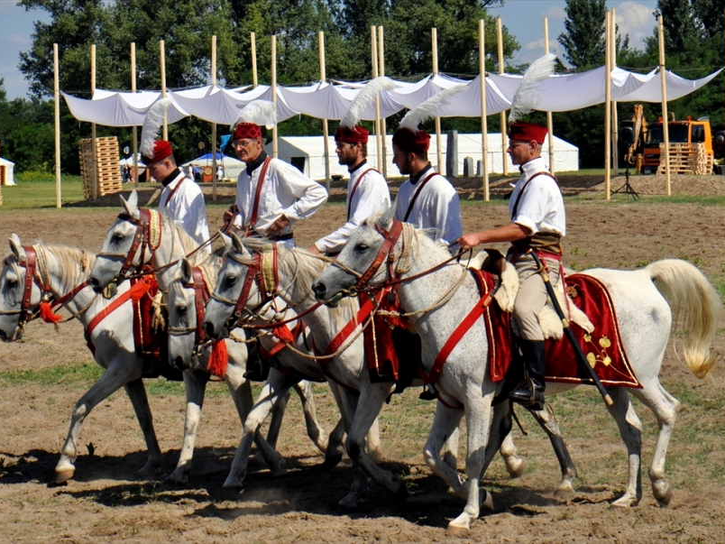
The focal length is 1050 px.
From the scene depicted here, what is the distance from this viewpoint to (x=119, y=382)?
8.30 meters

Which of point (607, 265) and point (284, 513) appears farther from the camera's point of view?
point (607, 265)

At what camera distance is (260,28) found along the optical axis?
66.3 meters

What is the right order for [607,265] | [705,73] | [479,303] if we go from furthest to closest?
[705,73], [607,265], [479,303]

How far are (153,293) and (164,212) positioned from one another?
751mm

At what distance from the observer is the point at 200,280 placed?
7.74m

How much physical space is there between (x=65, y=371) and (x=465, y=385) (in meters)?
6.76

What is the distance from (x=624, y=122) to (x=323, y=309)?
1381 inches

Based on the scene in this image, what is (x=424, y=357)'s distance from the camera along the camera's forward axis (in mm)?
6851

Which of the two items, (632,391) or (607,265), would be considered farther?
(607,265)

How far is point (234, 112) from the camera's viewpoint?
32.6m

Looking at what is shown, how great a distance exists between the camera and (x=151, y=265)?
26.9 ft

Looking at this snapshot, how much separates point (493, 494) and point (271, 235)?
2.57 m

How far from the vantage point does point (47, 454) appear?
30.4 ft

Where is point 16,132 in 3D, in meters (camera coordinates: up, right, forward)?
(10.08, -24.94, 75.44)

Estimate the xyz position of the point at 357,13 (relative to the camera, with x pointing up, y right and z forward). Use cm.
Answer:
(1873, -36, 7632)

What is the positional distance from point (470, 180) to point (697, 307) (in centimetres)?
2942

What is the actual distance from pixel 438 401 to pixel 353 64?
61965mm

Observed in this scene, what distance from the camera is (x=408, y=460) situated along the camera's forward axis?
28.2 feet

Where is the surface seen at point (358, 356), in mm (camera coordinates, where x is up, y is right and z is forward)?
(-582, -28, 7211)

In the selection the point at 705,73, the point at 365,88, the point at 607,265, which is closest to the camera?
the point at 365,88

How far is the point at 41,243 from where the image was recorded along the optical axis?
8.57 metres
